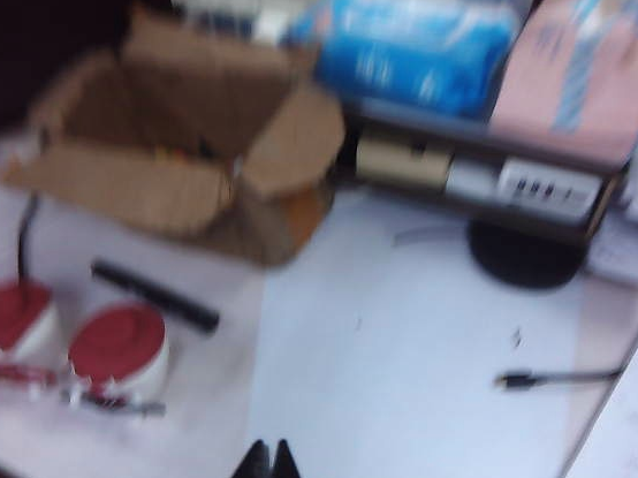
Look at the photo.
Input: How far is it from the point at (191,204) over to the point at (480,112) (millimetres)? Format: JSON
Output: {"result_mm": 251}
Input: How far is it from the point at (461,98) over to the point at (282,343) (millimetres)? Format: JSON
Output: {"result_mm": 254}
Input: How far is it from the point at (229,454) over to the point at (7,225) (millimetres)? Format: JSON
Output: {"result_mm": 363}
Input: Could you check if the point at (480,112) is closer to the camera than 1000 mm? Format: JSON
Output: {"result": true}
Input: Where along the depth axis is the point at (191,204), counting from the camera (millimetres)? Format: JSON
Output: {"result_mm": 376}
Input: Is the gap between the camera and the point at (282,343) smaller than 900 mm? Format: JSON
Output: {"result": true}
